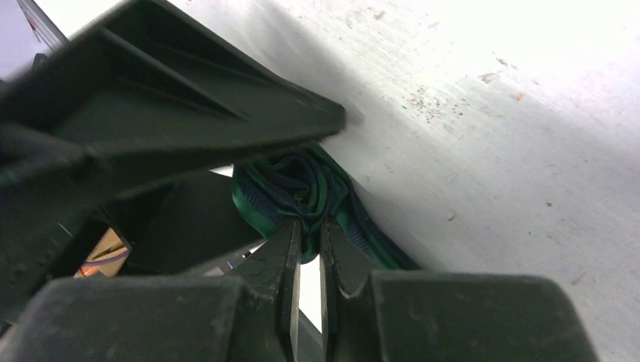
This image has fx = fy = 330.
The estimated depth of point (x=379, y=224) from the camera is 5.9 in.
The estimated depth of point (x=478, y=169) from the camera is 3.9 in.
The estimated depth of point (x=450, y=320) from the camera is 1.2 in.
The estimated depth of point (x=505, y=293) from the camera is 1.3 in.
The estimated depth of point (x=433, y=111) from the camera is 4.0 in.
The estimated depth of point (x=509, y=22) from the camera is 2.9 in.
